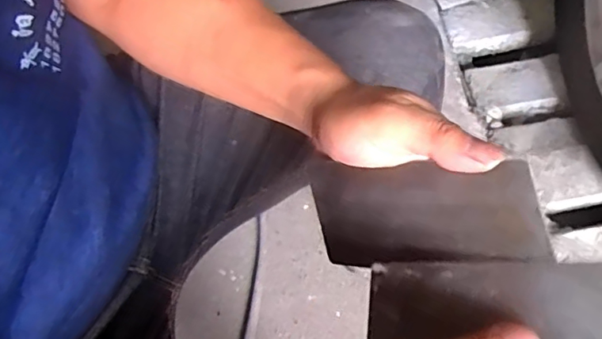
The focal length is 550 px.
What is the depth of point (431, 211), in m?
0.30
